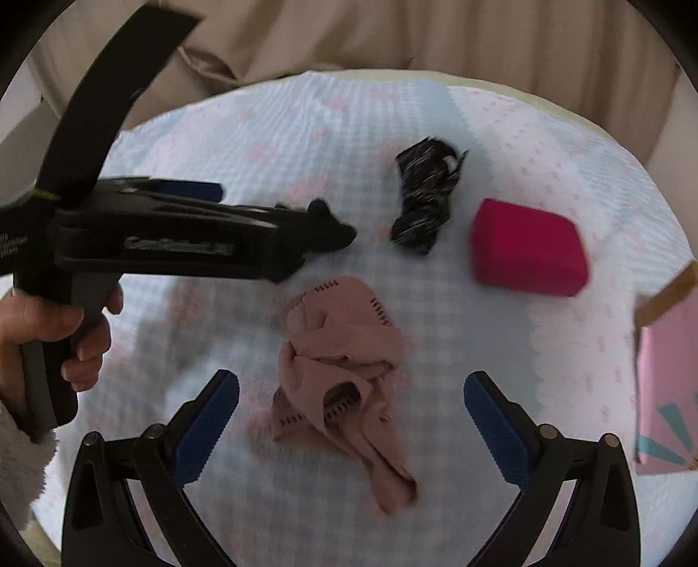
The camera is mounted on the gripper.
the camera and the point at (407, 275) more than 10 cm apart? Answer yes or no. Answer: yes
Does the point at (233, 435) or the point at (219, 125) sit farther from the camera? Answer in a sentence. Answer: In this photo, of the point at (233, 435) and the point at (219, 125), the more distant one is the point at (219, 125).
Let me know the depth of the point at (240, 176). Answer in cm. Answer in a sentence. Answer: The estimated depth of the point at (240, 176) from the camera is 26.1 cm.
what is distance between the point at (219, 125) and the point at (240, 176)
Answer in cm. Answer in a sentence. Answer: The real-world distance between the point at (219, 125) and the point at (240, 176) is approximately 19.4 cm.
